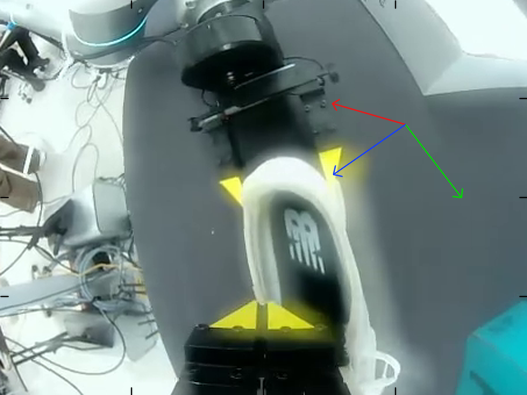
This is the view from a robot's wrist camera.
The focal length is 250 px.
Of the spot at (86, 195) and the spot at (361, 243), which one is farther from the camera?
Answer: the spot at (86, 195)
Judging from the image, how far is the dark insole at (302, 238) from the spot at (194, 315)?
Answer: about 16.4 centimetres
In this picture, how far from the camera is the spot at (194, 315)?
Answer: about 25.9 centimetres
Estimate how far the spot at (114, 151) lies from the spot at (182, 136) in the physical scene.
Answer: about 117.1 centimetres
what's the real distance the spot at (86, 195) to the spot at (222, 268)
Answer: about 86.8 centimetres
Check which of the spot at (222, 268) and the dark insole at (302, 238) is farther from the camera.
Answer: the spot at (222, 268)
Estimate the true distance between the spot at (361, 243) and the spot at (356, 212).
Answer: about 3.2 centimetres
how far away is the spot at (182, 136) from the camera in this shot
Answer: about 28.0 centimetres
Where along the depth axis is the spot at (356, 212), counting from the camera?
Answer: about 24.1 centimetres
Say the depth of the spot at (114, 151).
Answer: about 117.5 centimetres
